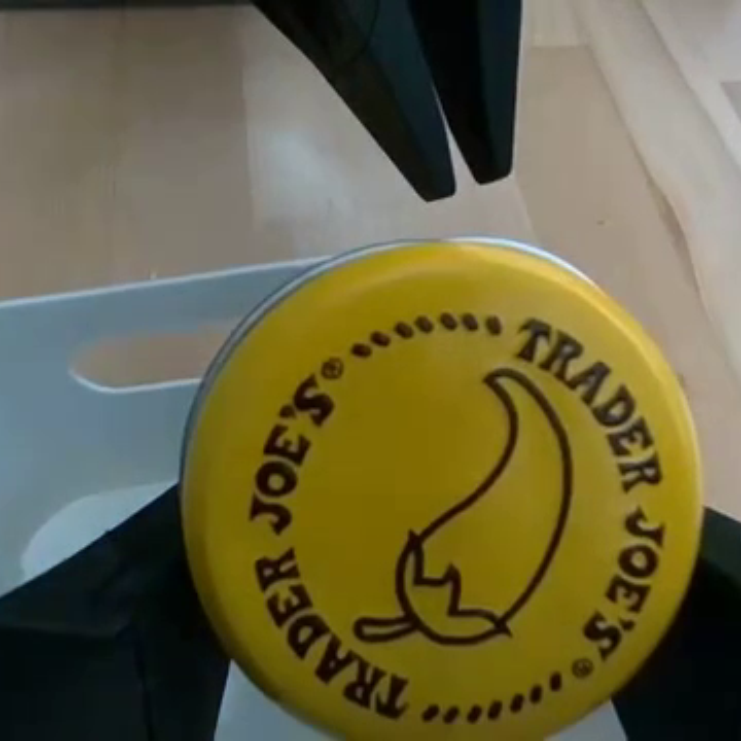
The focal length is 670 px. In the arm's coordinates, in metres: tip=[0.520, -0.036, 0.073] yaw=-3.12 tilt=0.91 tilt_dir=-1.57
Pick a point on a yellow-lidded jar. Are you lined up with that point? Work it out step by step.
Yellow-lidded jar: at (437, 484)
Where the gripper would land if lowered vertically: (390, 478)
Gap right in the image ≈ -0.001 m
Gap up in the image ≈ -0.017 m
Image right, in the arm's axes = (cos(yaw), sin(yaw)) = (cos(-3.12), sin(-3.12)) = (-1.000, -0.022)
Image up, in the arm's axes = (-sin(yaw), cos(yaw)) = (0.022, -1.000)
Move = gap right · image right + gap up · image up = -0.001 · (-1.000, -0.022) + (-0.017) · (0.022, -1.000) = (0.001, 0.017) m
New position = tip + move = (0.520, -0.036) + (0.001, 0.017) = (0.521, -0.019) m
Length of the move = √(0.001² + 0.017²) = 0.017 m
Lined up (within 0.02 m)? 0.017 < 0.02, so yes
